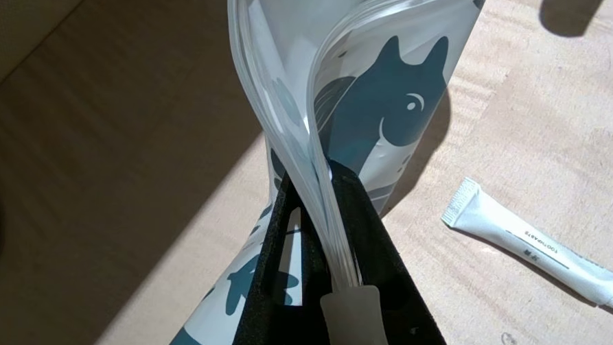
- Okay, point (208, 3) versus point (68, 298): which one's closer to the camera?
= point (68, 298)
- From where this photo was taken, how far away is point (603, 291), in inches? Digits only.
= 6.2
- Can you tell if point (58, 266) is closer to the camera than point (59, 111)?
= Yes
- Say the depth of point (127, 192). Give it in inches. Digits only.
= 8.0
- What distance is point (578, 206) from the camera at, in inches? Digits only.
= 7.0
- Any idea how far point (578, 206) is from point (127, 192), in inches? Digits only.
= 7.5
